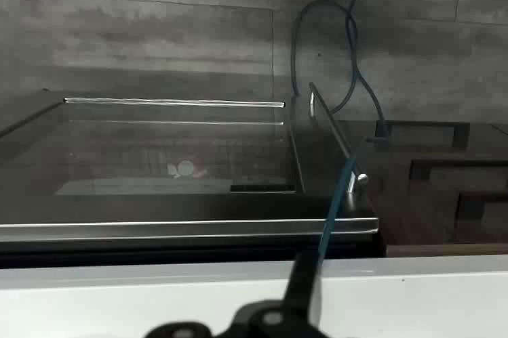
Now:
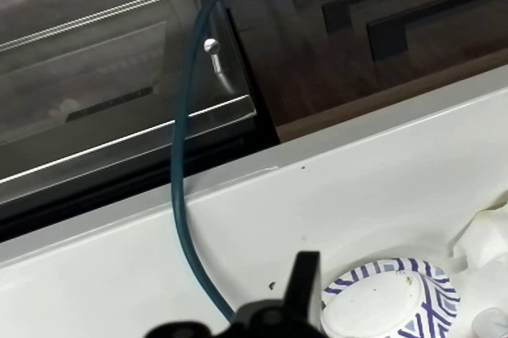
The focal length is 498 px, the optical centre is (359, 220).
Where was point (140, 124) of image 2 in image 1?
[298, 214]
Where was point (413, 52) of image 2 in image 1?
[485, 222]
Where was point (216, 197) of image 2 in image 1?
[337, 281]
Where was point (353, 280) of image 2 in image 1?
out of view
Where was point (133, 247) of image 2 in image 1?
[268, 297]
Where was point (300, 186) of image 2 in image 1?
[395, 292]
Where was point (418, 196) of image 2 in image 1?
[469, 326]
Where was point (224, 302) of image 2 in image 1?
out of view
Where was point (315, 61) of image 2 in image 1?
[410, 204]
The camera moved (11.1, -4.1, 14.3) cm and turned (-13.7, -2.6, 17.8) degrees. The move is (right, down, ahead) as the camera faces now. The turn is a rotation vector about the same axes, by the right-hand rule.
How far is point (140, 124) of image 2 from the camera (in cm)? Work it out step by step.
Same point in image 1: (298, 214)
Lens distortion: small
Corrected for the turn = (298, 214) rotated by (13.7, 2.6, -17.8) degrees = (302, 111)
Parallax in x = 302 − 140 = 162 px
Pixels from centre = 302 − 359 = -57 px
Depth = (focal length × move right − pixels from centre × move ahead) / parallax = (498 × 11.1 − (-57) × 14.3) / 162 = (5527.8 − (-815.1)) / 162 = 6342.9 / 162 = 39.2 cm
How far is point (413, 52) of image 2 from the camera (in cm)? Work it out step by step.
Same point in image 1: (485, 222)
Lens distortion: small
Corrected for the turn = (485, 222) rotated by (13.7, 2.6, -17.8) degrees = (490, 57)
Parallax in x = 490 − 413 = 77 px
Pixels from centre = 490 − 359 = 131 px
Depth = (focal length × move right − pixels from centre × move ahead) / parallax = (498 × 11.1 − 131 × 14.3) / 77 = (5527.8 − 1873.3) / 77 = 3654.5 / 77 = 47.5 cm
